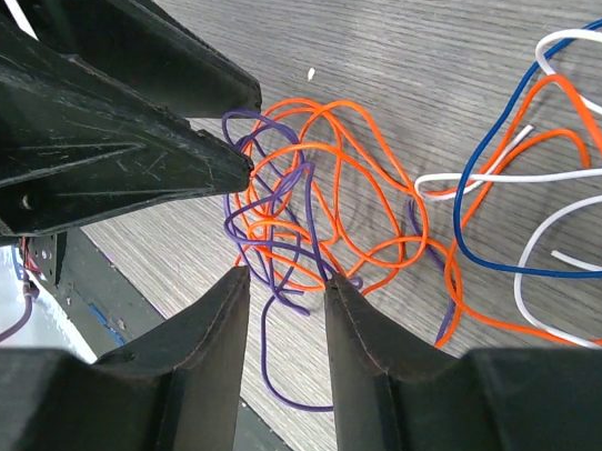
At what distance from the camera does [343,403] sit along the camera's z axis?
91 mm

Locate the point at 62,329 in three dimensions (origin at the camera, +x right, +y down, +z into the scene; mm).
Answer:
(-247, 108, 443)

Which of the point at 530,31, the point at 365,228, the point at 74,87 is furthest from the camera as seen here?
the point at 365,228

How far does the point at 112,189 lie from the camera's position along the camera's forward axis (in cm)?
14.4

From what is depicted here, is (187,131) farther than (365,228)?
No

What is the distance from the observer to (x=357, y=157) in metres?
0.184

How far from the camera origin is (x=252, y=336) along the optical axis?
0.810 ft

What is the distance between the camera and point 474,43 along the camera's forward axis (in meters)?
0.147

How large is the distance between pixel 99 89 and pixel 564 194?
140 mm

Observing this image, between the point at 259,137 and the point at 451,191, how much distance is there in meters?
0.104

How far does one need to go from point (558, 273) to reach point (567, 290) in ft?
0.034

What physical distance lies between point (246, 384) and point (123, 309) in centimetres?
14.7

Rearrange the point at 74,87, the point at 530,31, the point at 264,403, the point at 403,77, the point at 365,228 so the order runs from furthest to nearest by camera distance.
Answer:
the point at 264,403, the point at 365,228, the point at 403,77, the point at 530,31, the point at 74,87

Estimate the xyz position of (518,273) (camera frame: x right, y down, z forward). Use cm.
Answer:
(7.2, 1.6, 14.5)

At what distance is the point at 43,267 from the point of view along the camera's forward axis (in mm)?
440

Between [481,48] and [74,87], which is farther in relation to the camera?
[481,48]

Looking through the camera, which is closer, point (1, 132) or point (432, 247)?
point (1, 132)

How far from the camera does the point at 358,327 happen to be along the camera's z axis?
9.3cm

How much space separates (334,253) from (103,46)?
12.4cm

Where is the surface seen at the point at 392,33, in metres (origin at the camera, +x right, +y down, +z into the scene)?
(0.035, -0.073, 0.166)

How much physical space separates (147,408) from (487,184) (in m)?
0.134

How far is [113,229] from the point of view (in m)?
0.344

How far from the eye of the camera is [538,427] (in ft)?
0.102
